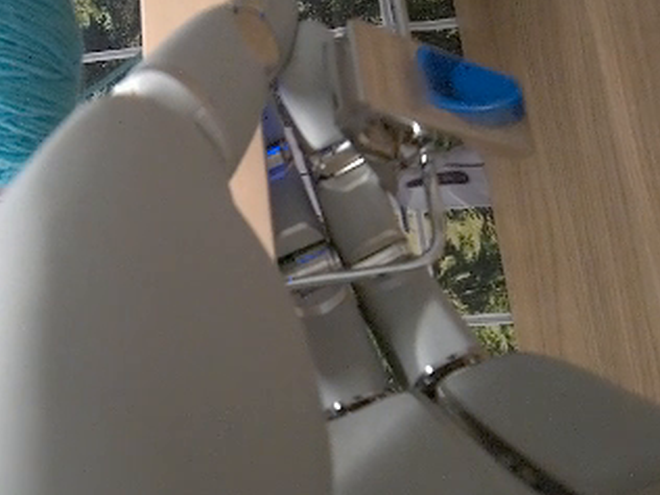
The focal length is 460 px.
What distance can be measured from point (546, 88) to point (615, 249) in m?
0.15

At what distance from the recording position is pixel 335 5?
0.63m

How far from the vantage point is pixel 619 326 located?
1.396 ft

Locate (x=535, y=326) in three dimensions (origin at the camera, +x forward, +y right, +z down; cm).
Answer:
(51.8, 18.7, 7.4)

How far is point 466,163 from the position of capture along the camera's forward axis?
597mm

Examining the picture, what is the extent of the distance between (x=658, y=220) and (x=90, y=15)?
0.60m

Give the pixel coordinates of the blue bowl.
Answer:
(473, 82)

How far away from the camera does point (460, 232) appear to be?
0.57 m

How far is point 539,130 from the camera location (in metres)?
0.51

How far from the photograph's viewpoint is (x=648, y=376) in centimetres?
40.1

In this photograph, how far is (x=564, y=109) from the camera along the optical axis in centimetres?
47.9

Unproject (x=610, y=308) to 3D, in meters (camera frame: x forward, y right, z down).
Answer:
(0.433, 0.206, 0.047)

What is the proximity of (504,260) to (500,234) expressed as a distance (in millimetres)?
25

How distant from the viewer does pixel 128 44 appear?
22.15 inches

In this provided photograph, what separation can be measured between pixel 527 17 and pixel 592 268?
0.23 meters
